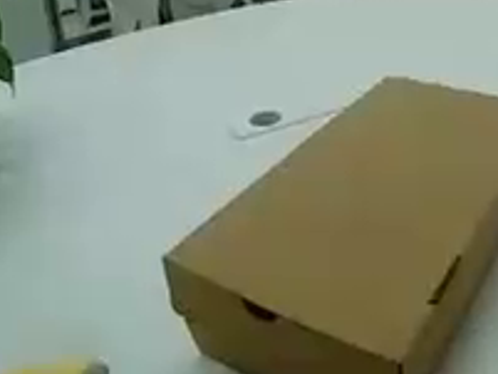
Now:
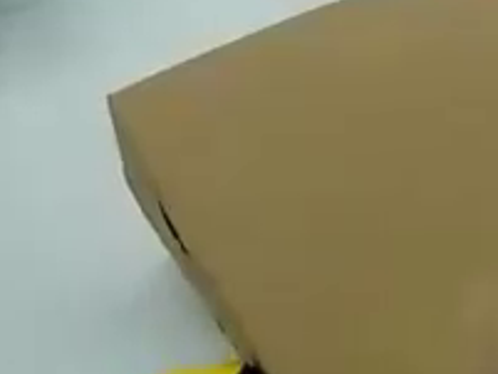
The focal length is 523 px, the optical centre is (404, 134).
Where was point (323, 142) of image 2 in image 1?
[241, 270]
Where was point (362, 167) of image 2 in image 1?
[261, 280]
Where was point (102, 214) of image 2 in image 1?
[100, 330]
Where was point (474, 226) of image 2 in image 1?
[315, 302]
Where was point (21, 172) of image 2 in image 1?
[29, 306]
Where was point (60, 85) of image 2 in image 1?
[43, 240]
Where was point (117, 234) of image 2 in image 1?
[114, 342]
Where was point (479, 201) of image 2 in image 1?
[318, 290]
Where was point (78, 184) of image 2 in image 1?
[77, 312]
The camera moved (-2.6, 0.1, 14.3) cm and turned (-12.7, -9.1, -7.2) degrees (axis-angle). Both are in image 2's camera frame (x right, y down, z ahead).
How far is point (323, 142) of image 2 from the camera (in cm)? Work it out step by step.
In image 1: (241, 270)
Lens distortion: too large to triangulate
Depth ≈ 14.2 cm
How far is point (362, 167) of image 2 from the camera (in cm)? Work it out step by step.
In image 1: (261, 280)
Lens distortion: too large to triangulate
Depth ≈ 13.5 cm
